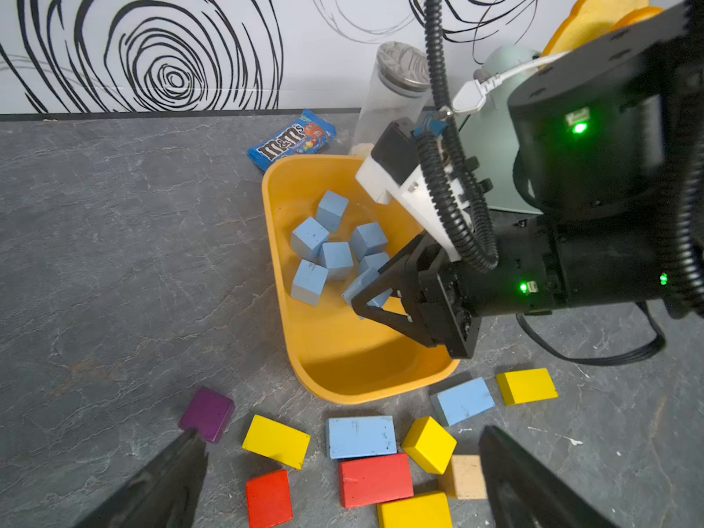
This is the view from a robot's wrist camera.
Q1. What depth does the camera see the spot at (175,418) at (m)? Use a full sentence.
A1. Relative to the camera, the spot at (175,418) sits at a depth of 0.235m.

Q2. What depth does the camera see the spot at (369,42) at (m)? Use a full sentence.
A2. Relative to the camera, the spot at (369,42) sits at a depth of 0.471m.

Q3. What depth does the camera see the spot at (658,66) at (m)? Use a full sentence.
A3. Relative to the camera, the spot at (658,66) sits at a depth of 0.111m.

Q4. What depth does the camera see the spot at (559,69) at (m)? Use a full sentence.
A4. Relative to the camera, the spot at (559,69) sits at a depth of 0.141m.

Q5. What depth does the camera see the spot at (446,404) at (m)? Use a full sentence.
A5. Relative to the camera, the spot at (446,404) sits at a depth of 0.292m.

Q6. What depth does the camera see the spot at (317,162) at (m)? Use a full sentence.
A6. Relative to the camera, the spot at (317,162) sits at a depth of 0.333m.

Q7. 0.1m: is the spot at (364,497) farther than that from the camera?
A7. yes

